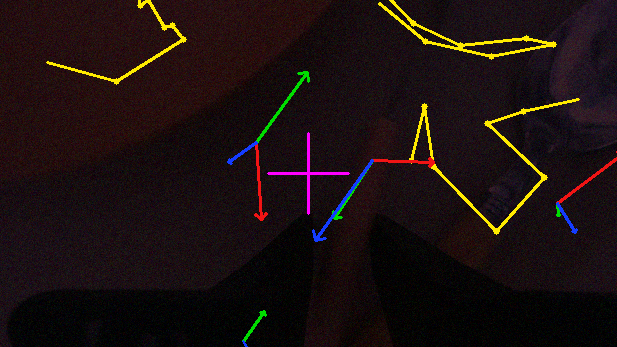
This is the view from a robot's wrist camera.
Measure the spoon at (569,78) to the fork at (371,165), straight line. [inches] 2.9
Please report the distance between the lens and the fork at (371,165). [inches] 4.1
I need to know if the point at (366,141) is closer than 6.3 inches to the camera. yes
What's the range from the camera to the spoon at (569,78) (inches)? 4.2
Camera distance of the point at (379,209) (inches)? 4.3
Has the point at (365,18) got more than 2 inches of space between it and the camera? yes
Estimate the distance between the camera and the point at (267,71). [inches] 4.4
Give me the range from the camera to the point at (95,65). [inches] 4.1
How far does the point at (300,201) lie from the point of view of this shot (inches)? 4.3
